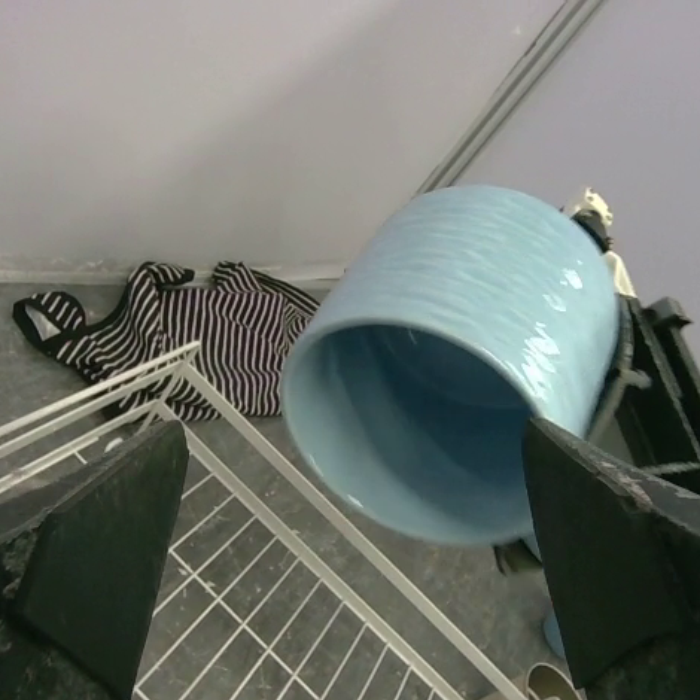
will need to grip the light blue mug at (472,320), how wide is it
8.6 centimeters.

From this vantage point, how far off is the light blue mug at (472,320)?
15.2 centimeters.

